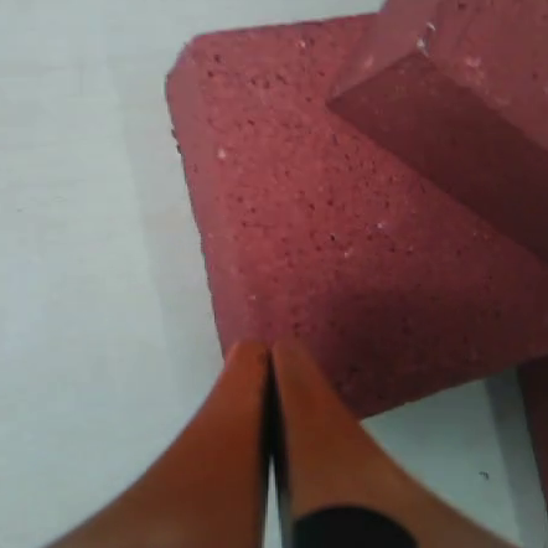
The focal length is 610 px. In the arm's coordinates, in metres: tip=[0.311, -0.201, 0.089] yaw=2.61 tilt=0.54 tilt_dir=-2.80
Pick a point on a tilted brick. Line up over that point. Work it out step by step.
Tilted brick: at (538, 118)
Going straight down, the gripper lands at: (169, 330)
Error right in the image ≈ 0.070 m
Error up in the image ≈ 0.059 m
Image right, in the arm's axes = (cos(yaw), sin(yaw)) = (cos(2.61), sin(2.61)) = (-0.862, 0.507)
Image up, in the arm's axes = (-sin(yaw), cos(yaw)) = (-0.507, -0.862)
Move = error right × image right + error up × image up = 0.070 × (-0.862, 0.507) + 0.059 × (-0.507, -0.862) = (-0.090, -0.015) m
Goal = tip + move = (0.311, -0.201) + (-0.090, -0.015) = (0.221, -0.216) m
Length of the move = √((-0.090)² + (-0.015)²) = 0.091 m
Lined up already (within 0.02 m)? 0.091 ≥ 0.02, so no
